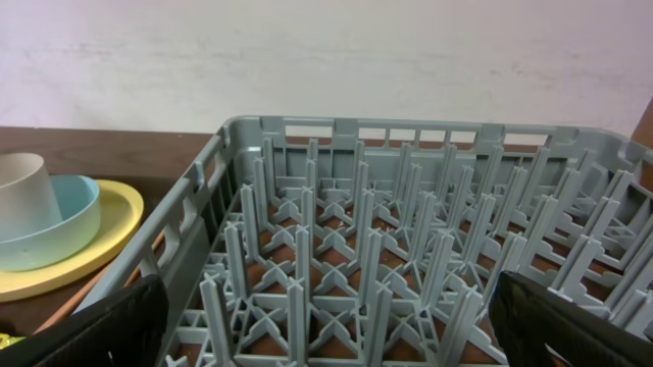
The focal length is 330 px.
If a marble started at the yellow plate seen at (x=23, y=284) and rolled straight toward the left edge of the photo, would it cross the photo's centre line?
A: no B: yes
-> A
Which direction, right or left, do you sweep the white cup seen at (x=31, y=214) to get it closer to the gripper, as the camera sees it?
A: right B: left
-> A
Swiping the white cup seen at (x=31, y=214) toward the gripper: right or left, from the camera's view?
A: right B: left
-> A
